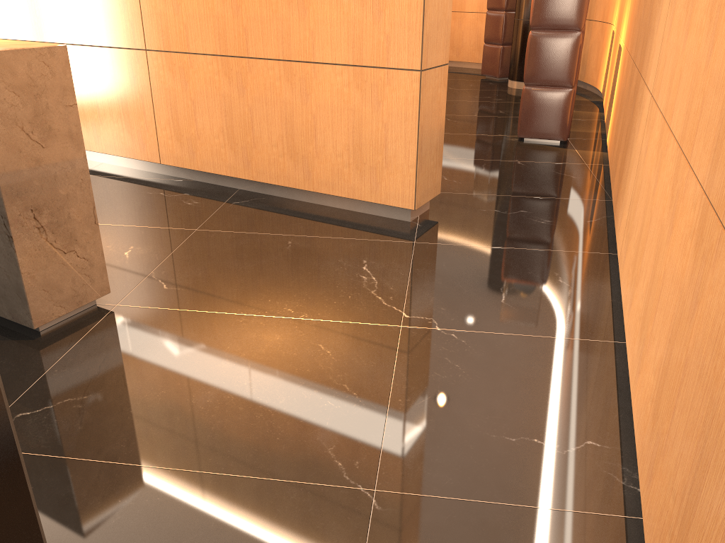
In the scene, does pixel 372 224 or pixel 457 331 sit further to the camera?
pixel 372 224

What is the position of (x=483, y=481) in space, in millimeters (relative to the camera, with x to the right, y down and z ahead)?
(371, 641, 1917)

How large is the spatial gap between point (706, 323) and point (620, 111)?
3.67 meters

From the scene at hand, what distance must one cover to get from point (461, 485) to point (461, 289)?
1.35m

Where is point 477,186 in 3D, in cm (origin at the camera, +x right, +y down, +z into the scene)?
(86, -64, 471)

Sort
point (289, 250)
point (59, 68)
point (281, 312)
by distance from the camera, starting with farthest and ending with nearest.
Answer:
point (289, 250)
point (281, 312)
point (59, 68)

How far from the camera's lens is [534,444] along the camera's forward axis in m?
2.07

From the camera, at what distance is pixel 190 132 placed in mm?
4558

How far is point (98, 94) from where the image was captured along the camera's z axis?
4.88m

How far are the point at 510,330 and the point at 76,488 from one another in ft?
5.86

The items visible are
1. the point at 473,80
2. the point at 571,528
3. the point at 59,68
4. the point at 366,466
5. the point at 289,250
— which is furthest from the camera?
the point at 473,80

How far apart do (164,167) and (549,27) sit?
11.7ft

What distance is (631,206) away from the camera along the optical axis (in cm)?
295

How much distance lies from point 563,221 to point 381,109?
1.37 m

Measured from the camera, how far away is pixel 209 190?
4559 mm

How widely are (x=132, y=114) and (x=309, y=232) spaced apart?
6.51ft

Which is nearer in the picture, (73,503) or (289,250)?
(73,503)

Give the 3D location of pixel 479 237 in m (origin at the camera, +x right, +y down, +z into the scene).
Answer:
(0.70, -0.20, 3.75)

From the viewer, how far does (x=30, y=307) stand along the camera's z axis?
2.58 meters

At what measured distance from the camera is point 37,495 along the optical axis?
6.06ft

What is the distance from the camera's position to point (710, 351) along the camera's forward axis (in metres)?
1.24

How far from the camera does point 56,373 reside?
242 cm

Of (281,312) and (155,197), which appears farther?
(155,197)
